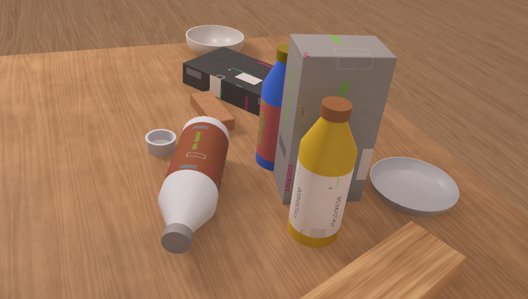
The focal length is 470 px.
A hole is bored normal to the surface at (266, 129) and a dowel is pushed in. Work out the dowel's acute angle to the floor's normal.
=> 90 deg
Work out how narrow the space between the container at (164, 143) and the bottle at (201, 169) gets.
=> 0.5 inches
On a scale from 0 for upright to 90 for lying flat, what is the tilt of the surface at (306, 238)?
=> 0 deg
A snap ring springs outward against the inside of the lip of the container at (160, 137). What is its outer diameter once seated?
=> 1.4 inches
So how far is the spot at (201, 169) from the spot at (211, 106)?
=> 8.8 inches
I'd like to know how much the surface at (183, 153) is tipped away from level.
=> 25 deg
